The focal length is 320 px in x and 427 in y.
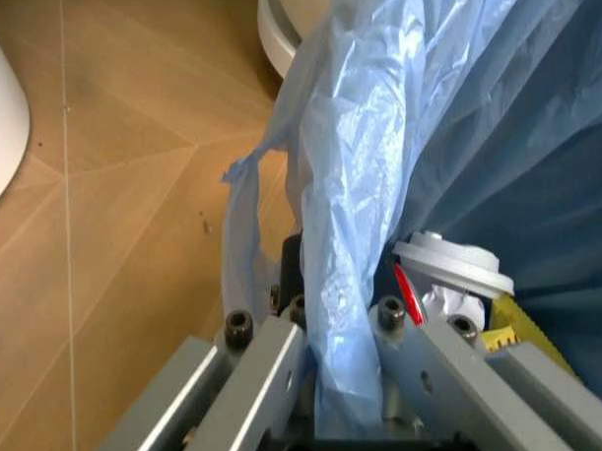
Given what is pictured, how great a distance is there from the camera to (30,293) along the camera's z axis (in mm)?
424

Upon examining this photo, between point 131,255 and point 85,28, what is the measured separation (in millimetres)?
396

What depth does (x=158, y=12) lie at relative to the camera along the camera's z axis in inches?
26.30

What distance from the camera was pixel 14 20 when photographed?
23.53 inches

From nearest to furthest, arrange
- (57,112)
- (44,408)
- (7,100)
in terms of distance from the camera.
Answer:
(44,408), (7,100), (57,112)

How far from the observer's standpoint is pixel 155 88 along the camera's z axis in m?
0.590

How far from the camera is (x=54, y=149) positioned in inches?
20.08

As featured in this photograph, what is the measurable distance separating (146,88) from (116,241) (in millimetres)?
239

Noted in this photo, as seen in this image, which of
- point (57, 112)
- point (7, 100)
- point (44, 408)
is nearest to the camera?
point (44, 408)

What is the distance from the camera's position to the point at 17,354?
0.396 m

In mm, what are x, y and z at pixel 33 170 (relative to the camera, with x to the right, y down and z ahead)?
(-413, -63, 490)

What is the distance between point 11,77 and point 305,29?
0.456m

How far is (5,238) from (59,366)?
17.0 centimetres

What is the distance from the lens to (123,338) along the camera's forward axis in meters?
0.421

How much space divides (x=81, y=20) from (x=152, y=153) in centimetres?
29.3

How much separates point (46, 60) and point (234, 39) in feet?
1.114

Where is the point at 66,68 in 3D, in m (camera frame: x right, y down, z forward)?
(-0.424, -0.213, 0.575)

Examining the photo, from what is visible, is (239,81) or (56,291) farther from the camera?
(239,81)

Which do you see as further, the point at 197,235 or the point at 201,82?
the point at 201,82

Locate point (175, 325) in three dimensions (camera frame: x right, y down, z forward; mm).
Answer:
(-171, 103, 437)

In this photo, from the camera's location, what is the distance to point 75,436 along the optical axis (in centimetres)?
37.4

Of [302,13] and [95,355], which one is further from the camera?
[302,13]

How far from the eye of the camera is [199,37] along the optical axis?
65.9 cm
